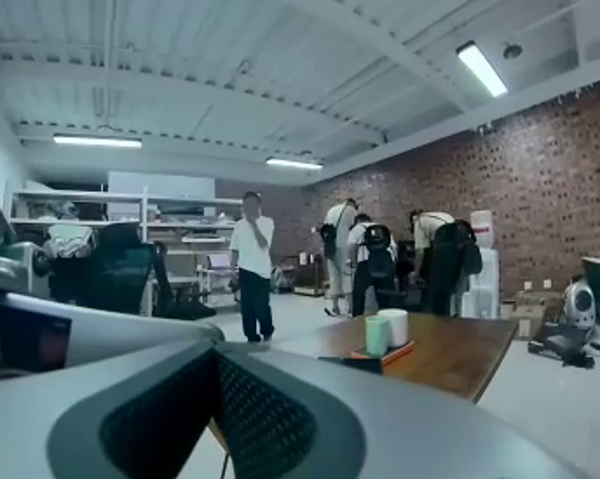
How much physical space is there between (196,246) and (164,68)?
2480 millimetres

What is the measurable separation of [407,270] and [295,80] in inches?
107.73

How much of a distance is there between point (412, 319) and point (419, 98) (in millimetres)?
3227

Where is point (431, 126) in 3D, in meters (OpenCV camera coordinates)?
(1.932, -1.519, 3.604)

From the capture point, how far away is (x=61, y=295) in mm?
1258

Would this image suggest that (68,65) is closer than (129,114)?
Yes

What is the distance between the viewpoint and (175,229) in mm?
3491

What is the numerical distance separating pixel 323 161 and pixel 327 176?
1.045 feet

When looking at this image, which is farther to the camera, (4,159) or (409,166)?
(409,166)

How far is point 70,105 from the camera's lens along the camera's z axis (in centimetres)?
213.7

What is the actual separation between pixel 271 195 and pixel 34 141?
4.765 metres

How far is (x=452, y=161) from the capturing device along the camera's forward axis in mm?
3484

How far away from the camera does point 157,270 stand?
6.876 ft

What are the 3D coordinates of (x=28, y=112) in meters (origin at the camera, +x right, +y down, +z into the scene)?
(-3.323, -1.620, 1.940)

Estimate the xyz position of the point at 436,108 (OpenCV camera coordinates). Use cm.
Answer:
(202.5, -174.8, 352.5)

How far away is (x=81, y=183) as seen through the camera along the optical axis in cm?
360.4

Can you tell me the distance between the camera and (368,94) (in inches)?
122.56

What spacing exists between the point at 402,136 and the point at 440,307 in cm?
303.3

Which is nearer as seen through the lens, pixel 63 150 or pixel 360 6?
pixel 360 6

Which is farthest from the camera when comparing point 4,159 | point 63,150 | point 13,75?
point 63,150

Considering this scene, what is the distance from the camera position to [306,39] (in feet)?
6.711

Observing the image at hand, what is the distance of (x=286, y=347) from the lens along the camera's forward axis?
2.698 feet

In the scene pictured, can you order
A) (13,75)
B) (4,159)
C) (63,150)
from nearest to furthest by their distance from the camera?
(13,75) → (4,159) → (63,150)
